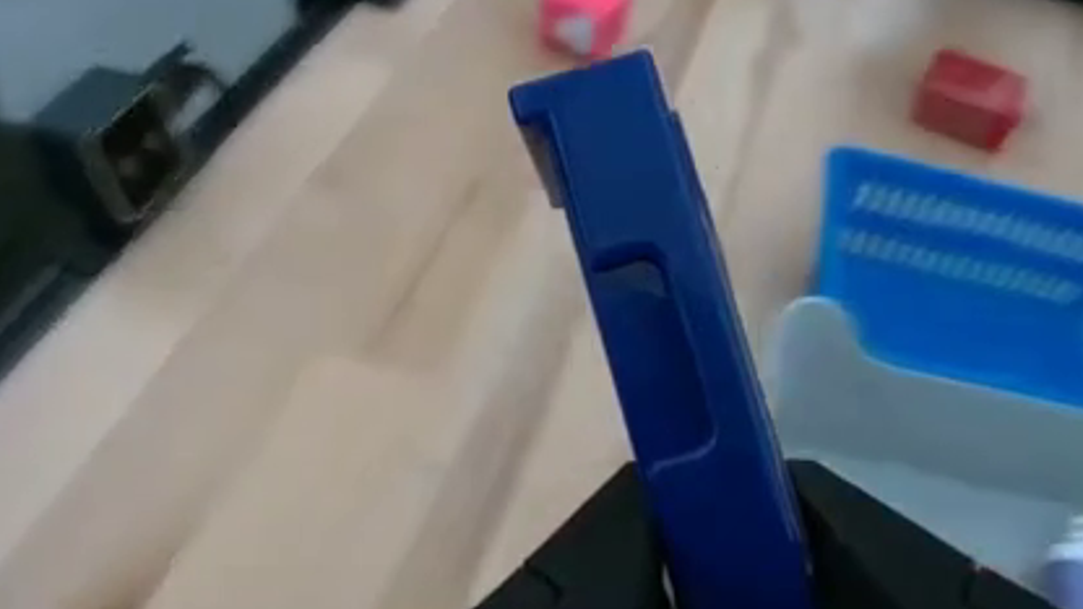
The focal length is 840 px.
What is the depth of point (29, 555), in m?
0.258
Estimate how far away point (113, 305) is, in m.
0.314
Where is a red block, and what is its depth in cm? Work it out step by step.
Position in the image: (972, 94)
Edges: (919, 81), (1022, 119)
Apparent span = √((1022 - 919)² + (119 - 81)²) = 110 px
True span ≈ 5.7 cm
Depth = focal length · true span / apparent span = 840 · 5.7 / 110 = 43.5 cm
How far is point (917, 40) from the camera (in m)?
0.507
